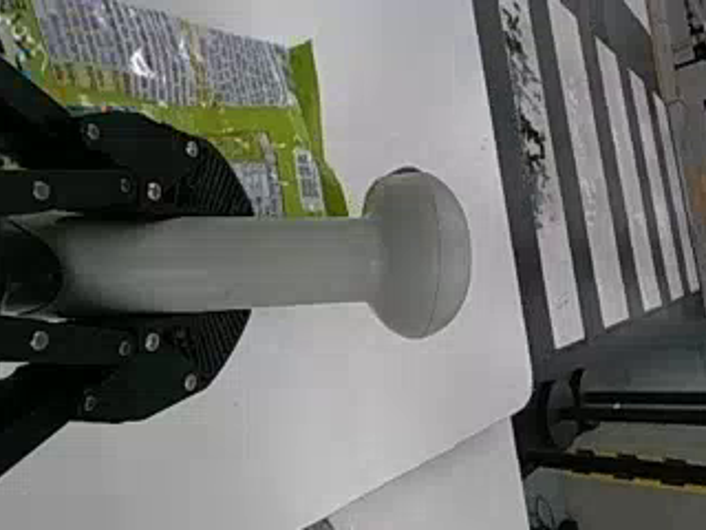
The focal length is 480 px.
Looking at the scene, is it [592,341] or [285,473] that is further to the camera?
[592,341]

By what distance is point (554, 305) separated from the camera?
2384 mm

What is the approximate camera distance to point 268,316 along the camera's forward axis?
342 millimetres

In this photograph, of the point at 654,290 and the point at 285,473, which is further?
the point at 654,290

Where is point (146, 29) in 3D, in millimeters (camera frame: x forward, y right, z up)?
(269, -111, 127)

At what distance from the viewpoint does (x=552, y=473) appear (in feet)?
6.93

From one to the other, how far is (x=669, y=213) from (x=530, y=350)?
3.53 meters

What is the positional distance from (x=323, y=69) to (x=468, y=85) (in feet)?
0.81

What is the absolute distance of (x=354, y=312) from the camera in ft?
1.30

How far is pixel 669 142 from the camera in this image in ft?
16.96

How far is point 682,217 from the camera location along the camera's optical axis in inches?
196.95

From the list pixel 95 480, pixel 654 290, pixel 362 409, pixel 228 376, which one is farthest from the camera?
pixel 654 290

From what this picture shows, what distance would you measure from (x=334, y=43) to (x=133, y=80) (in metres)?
0.22

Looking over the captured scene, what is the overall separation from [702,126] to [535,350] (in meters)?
6.09

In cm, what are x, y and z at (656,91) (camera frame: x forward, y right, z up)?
(505.0, 341.4, 195.7)

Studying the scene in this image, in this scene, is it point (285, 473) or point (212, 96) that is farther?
point (285, 473)

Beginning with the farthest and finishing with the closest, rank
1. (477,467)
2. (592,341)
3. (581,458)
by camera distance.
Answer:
(592,341), (581,458), (477,467)

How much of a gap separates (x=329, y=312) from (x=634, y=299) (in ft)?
11.84

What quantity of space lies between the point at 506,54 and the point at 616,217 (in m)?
1.63

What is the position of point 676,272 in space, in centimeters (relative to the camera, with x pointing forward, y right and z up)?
(438.2, 316.0, -7.7)

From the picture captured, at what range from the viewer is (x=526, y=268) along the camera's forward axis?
2227 millimetres

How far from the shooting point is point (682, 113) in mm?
5689

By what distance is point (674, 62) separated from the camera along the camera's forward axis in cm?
542.1
